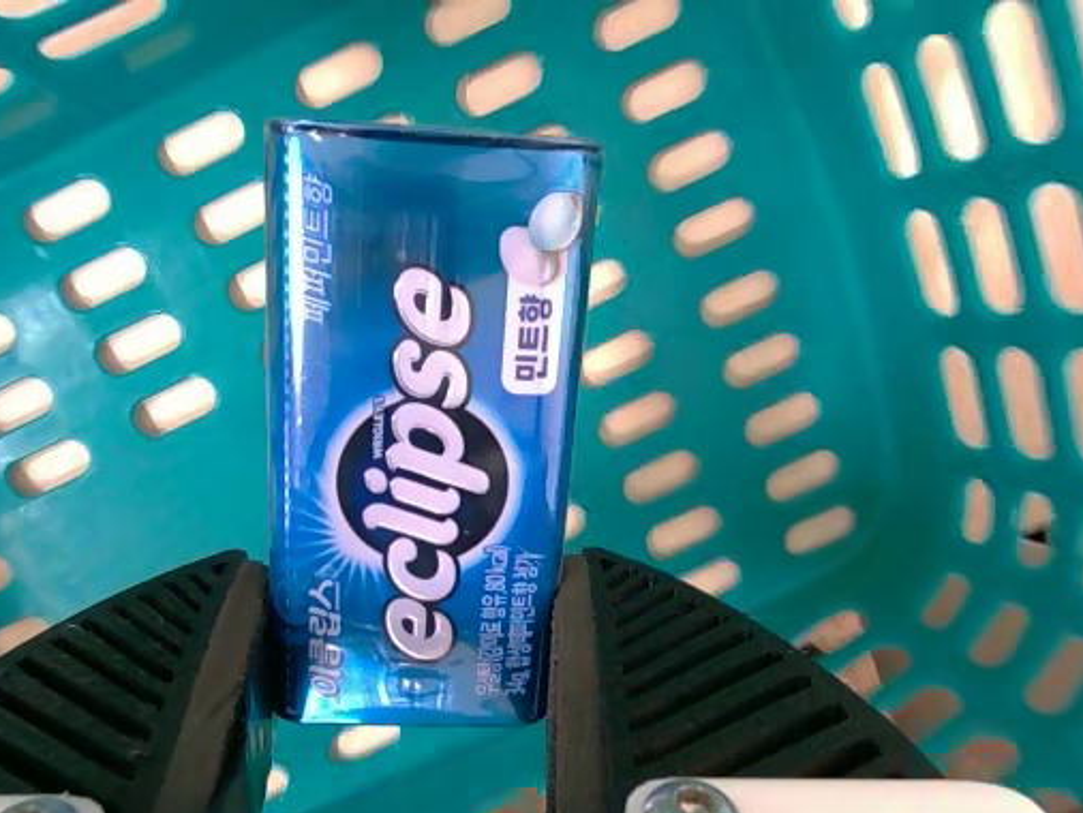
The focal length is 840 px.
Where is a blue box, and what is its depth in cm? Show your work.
Pixel: (422, 362)
Endpoints: (432, 131), (432, 722)
Size in the image = 722 - 131 = 591 px
True size ≈ 7.5 cm
Depth = focal length · true size / size in the image = 840 · 7.5 / 591 = 10.7 cm
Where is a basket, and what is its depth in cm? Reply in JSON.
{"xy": [865, 411], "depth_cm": 23.5}
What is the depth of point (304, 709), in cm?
11.5
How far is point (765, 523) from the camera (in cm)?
24.3
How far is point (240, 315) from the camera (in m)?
0.218
